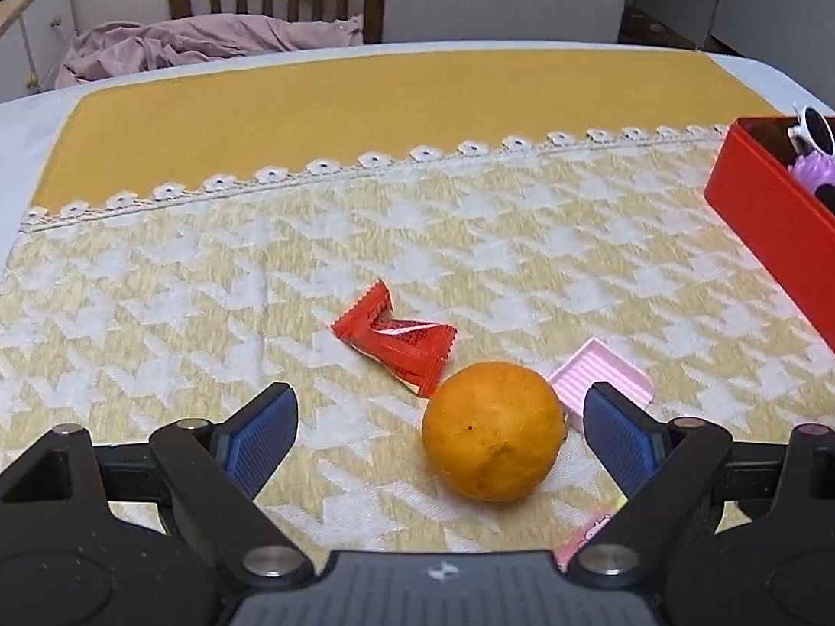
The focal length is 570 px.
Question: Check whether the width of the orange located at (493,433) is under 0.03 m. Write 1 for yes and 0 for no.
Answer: 0

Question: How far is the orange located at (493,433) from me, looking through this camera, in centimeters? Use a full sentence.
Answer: The estimated depth of the orange located at (493,433) from the camera is 18.9 cm.

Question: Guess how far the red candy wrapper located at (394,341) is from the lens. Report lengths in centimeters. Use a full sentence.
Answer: From where the picture was taken, the red candy wrapper located at (394,341) is about 25.5 cm away.

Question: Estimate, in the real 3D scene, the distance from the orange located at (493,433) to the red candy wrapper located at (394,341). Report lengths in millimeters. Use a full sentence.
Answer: The actual distance between the orange located at (493,433) and the red candy wrapper located at (394,341) is close to 79 mm.

